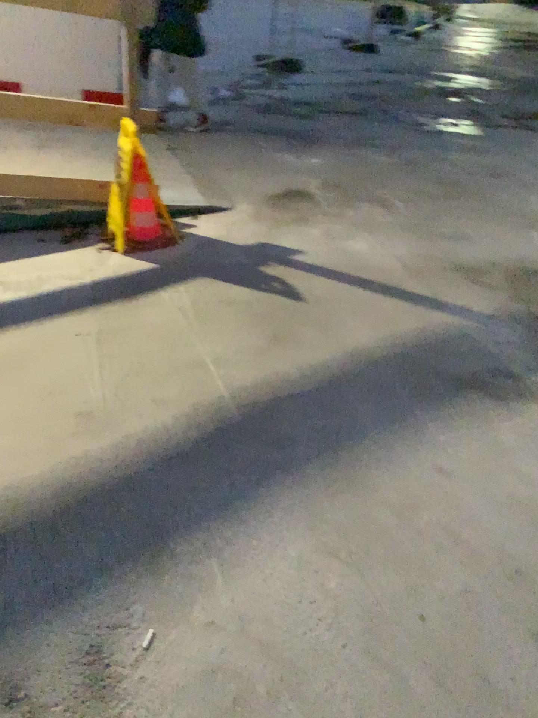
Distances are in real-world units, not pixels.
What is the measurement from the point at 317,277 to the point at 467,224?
1.36 m

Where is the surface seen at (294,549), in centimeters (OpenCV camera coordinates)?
(7, 54, 162)

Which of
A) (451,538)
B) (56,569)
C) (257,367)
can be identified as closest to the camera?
(56,569)

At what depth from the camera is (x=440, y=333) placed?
8.61 ft

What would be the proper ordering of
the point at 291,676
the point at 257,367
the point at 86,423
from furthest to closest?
the point at 257,367, the point at 86,423, the point at 291,676

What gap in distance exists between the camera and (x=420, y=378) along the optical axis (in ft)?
7.62

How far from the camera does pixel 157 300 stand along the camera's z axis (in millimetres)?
2777

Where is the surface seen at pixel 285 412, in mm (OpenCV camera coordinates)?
(64, 217, 2109)

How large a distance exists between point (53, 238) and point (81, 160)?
40.6 inches

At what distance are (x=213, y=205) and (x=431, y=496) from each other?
2.52 meters

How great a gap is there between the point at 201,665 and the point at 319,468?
0.70 metres

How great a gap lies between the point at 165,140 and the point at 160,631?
4.35 metres

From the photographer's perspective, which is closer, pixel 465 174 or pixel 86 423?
pixel 86 423

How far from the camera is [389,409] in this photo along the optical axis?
2.15m

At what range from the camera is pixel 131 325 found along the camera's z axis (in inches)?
102

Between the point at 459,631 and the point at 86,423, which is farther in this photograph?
the point at 86,423

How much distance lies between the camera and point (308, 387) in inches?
88.0

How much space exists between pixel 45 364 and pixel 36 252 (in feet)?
3.54

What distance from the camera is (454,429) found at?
6.80 ft

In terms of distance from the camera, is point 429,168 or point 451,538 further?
point 429,168

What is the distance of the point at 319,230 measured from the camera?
3.56 meters

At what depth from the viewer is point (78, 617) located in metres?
1.45

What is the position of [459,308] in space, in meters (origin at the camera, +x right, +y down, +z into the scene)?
(0.92, -0.20, 2.84)
